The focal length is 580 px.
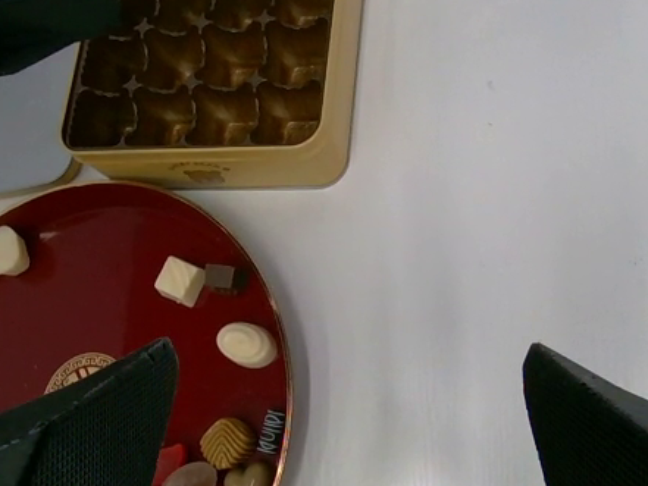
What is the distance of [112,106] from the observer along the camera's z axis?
15.92 inches

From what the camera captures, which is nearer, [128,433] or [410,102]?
[128,433]

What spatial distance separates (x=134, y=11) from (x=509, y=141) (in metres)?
0.276

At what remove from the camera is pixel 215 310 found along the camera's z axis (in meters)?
0.378

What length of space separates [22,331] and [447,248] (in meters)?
0.302

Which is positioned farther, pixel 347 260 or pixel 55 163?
pixel 55 163

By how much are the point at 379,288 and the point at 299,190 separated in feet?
0.292

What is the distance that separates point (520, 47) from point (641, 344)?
0.204m

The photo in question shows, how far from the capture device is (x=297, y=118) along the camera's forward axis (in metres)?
0.392

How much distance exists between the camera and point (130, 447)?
0.384 feet

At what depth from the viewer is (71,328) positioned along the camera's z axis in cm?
40.5

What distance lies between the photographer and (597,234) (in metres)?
0.329

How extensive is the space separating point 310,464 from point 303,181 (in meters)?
0.176

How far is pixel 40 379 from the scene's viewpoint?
0.399 meters

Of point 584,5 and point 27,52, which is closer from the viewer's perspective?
point 27,52

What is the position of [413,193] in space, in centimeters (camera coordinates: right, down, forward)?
(5.8, -3.2, 36.9)

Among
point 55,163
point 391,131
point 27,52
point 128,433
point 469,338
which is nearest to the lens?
point 128,433

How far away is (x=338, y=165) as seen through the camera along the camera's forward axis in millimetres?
373

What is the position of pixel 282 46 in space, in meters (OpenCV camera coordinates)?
(-0.027, -0.130, 0.393)

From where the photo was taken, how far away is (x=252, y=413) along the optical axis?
0.349 metres

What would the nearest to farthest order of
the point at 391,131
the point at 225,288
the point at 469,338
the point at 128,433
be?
the point at 128,433 → the point at 469,338 → the point at 225,288 → the point at 391,131

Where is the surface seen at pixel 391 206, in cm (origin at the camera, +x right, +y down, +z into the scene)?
(4.4, -2.3, 37.0)

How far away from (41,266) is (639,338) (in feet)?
1.312
